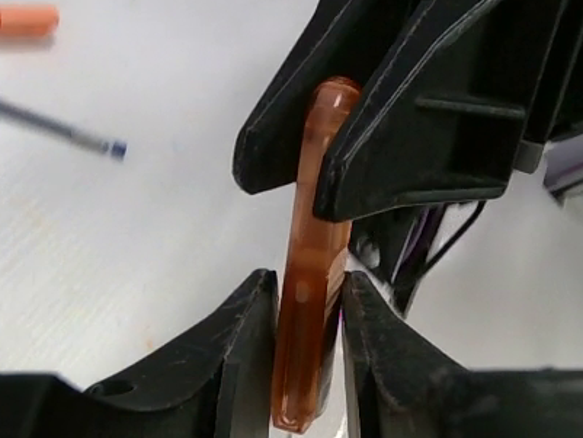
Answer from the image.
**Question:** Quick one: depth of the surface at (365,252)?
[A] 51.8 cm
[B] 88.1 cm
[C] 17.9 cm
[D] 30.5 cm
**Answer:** [A] 51.8 cm

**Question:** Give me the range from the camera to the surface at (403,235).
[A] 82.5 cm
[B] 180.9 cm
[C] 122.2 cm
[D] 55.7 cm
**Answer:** [D] 55.7 cm

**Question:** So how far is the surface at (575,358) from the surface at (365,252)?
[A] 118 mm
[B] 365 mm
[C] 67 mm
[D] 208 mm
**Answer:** [B] 365 mm

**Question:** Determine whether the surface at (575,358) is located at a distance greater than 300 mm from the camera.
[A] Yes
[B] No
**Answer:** [A] Yes

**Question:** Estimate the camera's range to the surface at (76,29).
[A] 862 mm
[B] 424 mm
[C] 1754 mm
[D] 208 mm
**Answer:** [B] 424 mm

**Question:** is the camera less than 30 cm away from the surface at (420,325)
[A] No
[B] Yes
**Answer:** [A] No

